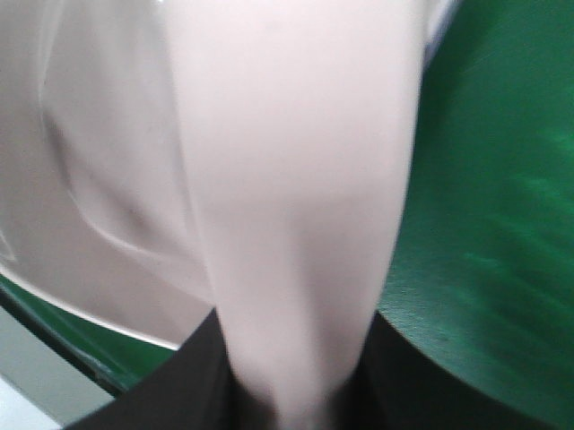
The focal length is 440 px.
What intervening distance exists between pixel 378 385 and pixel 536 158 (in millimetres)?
149

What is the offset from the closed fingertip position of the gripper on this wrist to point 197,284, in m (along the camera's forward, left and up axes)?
(0.080, 0.041, -0.008)

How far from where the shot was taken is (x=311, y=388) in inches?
3.41

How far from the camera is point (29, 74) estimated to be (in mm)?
183

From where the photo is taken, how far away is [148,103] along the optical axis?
0.18 meters

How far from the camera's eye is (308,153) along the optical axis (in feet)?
0.27

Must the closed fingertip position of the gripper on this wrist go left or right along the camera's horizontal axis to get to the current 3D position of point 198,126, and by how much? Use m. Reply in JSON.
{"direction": "left", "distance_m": 0.017}

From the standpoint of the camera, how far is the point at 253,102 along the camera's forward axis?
8.2 cm

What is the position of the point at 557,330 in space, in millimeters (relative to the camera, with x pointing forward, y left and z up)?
(221, -132, -64)

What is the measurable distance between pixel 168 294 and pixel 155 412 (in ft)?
0.45

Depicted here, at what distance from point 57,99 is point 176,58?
0.414ft

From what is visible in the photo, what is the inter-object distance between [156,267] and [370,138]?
143mm

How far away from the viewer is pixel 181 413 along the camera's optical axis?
0.07 metres

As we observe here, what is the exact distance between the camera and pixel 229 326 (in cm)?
8.5

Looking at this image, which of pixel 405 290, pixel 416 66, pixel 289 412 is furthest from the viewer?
pixel 405 290

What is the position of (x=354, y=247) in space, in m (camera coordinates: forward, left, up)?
(0.090, -0.013, -0.010)

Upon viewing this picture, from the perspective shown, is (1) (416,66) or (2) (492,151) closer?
(1) (416,66)

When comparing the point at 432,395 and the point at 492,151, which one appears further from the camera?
the point at 492,151

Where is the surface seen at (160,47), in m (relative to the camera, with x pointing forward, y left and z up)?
(0.176, 0.050, 0.060)

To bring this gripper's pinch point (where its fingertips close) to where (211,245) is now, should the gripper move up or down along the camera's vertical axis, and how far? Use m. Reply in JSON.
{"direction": "up", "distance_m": 0.021}

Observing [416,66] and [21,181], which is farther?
[21,181]

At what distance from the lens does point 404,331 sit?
22.9 centimetres

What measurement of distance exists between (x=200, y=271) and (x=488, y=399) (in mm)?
148

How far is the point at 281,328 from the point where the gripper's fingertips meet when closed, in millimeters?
16

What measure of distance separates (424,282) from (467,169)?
0.07m

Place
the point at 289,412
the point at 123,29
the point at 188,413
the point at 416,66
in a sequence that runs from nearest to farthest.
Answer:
the point at 188,413
the point at 289,412
the point at 416,66
the point at 123,29

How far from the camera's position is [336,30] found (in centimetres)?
7.8
